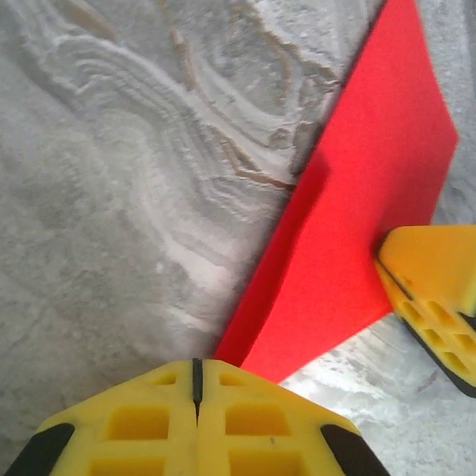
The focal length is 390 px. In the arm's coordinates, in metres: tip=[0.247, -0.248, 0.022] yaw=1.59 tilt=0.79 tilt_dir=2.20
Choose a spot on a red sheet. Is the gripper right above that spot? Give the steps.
Red sheet: at (373, 178)
Going straight down, the gripper lands at: (173, 373)
Error right in the image ≈ 0.093 m
Error up in the image ≈ 0.056 m
Image right, in the arm's axes = (cos(yaw), sin(yaw)) = (cos(1.59), sin(1.59)) = (-0.019, 1.000)
Image up, in the arm's axes = (-sin(yaw), cos(yaw)) = (-1.000, -0.019)
Move = error right × image right + error up × image up = 0.093 × (-0.019, 1.000) + 0.056 × (-1.000, -0.019) = (-0.058, 0.092) m
New position = tip + move = (0.247, -0.248) + (-0.058, 0.092) = (0.189, -0.156) m
Distance to move = √((-0.058)² + 0.092²) = 0.109 m
Lined up (within 0.02 m)? 0.109 ≥ 0.02, so no
